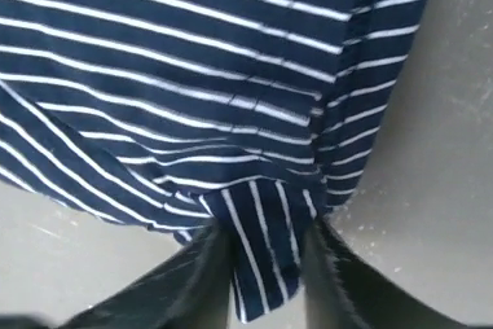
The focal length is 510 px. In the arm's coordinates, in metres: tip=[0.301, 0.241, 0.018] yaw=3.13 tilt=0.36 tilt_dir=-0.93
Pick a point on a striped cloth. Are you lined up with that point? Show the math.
Striped cloth: pixel (155, 30)
Going straight down, the gripper lands at: (268, 220)
Gap right in the image ≈ -0.020 m
Gap up in the image ≈ 0.063 m
Image right, in the arm's axes = (cos(yaw), sin(yaw)) = (cos(3.13), sin(3.13)) = (-1.000, 0.012)
Image up, in the arm's axes = (-sin(yaw), cos(yaw)) = (-0.012, -1.000)
Move = gap right × image right + gap up × image up = -0.020 × (-1.000, 0.012) + 0.063 × (-0.012, -1.000) = (0.019, -0.063) m
Goal = tip + move = (0.301, 0.241) + (0.019, -0.063) = (0.320, 0.178) m
Length of the move = √(0.019² + (-0.063)²) = 0.066 m
Lined up (within 0.02 m)? 0.066 ≥ 0.02, so no
